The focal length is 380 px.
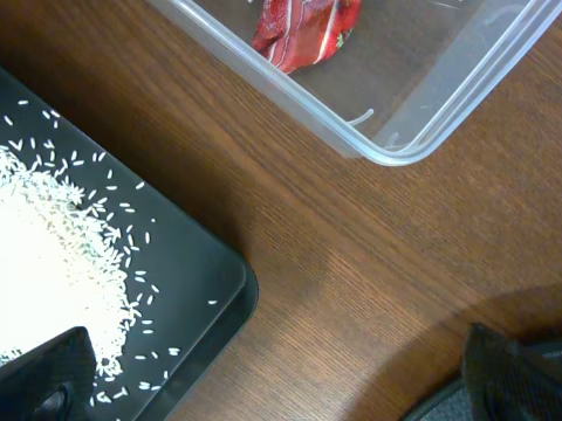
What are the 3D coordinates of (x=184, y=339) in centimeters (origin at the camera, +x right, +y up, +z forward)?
(-6.2, -8.3, 24.5)

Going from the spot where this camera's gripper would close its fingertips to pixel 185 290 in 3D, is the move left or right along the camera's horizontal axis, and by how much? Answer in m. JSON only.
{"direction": "left", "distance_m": 0.060}

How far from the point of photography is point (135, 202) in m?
0.240

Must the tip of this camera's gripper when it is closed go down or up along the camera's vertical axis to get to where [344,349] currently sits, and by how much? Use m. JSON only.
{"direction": "down", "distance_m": 0.058}

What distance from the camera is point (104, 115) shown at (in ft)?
0.801

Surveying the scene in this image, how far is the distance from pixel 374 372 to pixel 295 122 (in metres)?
0.174

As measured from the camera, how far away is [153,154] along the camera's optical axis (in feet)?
0.805

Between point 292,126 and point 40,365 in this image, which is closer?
point 40,365

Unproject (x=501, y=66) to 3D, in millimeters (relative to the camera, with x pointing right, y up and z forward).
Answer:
(87, 57, 148)

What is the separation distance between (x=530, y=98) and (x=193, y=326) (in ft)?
0.874

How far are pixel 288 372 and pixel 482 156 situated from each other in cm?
19.2

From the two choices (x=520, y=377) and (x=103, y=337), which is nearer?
(x=520, y=377)

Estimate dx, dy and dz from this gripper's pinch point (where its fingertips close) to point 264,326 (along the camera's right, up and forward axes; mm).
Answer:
(-10, -43, 155)

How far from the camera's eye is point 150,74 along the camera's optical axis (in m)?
0.244

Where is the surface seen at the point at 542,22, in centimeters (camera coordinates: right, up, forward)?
(10.1, 7.3, 14.6)

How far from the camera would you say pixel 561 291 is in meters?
0.253

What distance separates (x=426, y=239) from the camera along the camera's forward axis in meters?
0.250

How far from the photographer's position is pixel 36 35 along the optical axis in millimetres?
243

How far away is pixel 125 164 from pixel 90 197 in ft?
0.098

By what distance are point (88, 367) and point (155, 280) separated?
0.153m

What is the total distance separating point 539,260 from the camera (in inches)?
9.92

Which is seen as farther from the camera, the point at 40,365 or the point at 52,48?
the point at 52,48

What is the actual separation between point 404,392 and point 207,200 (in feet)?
0.602

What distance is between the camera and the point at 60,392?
0.267 feet

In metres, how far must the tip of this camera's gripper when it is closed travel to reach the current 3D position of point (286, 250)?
0.154
